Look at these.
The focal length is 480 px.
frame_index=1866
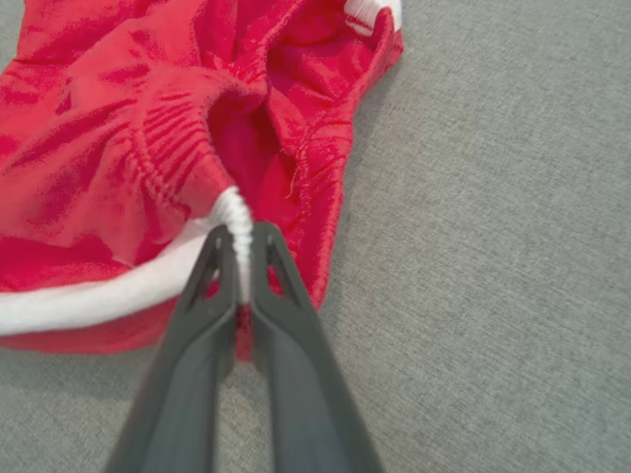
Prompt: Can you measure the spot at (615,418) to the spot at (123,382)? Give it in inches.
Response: 7.0 inches

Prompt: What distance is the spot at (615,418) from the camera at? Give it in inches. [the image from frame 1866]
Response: 7.2 inches

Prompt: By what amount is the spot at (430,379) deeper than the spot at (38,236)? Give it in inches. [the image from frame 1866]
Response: 1.4 inches

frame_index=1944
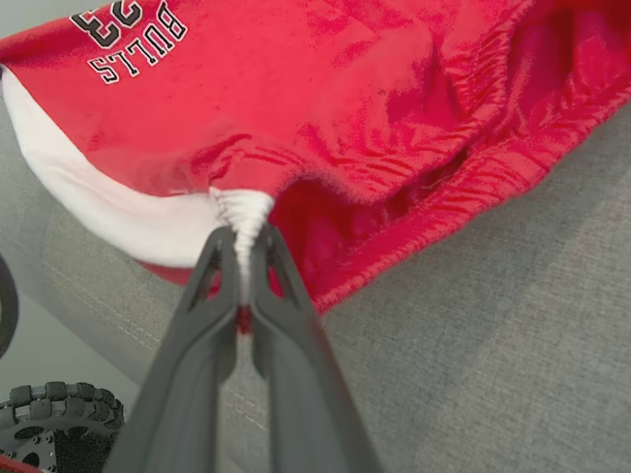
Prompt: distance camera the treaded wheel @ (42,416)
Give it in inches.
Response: 15.9 inches

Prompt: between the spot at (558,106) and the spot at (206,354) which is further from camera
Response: the spot at (558,106)

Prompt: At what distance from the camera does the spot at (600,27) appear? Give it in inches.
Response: 7.5 inches

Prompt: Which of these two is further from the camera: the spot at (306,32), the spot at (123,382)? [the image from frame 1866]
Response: the spot at (306,32)

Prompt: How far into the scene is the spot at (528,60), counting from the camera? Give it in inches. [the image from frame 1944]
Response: 7.5 inches

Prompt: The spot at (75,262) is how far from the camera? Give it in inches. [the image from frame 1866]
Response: 6.3 inches

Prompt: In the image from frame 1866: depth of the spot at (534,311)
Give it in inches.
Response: 7.7 inches

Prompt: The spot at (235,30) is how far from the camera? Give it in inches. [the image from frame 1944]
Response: 10.4 inches

